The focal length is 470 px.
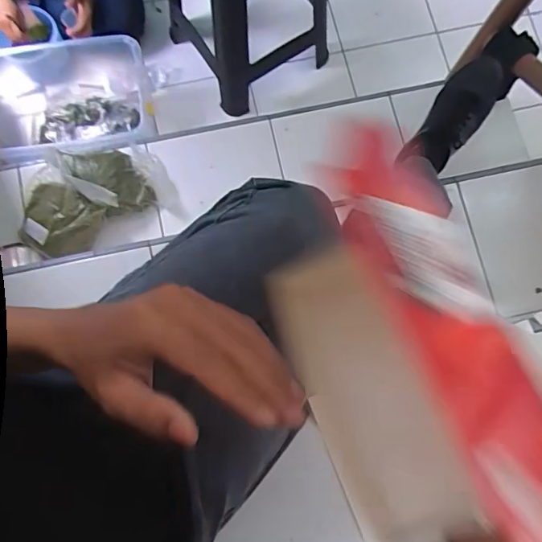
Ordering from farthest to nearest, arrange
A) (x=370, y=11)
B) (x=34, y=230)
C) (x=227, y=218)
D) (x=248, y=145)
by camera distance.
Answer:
(x=370, y=11), (x=248, y=145), (x=34, y=230), (x=227, y=218)

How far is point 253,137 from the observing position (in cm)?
109.1

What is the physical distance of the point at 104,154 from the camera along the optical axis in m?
0.990

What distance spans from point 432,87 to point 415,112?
0.226 feet

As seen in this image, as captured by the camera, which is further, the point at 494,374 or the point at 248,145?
the point at 248,145

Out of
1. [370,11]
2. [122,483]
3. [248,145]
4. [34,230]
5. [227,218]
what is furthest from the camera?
[370,11]

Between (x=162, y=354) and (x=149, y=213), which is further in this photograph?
(x=149, y=213)

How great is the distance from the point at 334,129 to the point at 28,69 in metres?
0.819

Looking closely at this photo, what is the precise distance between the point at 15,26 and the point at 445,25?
123.8cm

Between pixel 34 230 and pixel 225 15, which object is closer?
pixel 34 230

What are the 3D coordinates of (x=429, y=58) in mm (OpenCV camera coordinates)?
(476, -638, 1409)

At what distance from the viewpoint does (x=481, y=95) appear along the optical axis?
2.977 ft

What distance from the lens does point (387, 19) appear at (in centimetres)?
141.0

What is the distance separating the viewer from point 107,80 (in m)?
1.256

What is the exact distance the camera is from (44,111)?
50.07 inches

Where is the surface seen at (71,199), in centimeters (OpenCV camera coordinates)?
(-40.1, -14.4, 94.2)

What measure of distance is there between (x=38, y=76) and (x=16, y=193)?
0.389 metres

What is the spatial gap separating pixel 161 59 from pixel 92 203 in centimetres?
59.2

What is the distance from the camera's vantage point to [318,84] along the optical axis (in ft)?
4.618

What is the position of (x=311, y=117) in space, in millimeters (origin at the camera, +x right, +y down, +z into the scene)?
(93, -353, 1077)

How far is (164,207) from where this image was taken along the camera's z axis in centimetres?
103.8

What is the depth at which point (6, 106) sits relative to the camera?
49.54 inches

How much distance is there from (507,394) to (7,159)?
1.119 metres
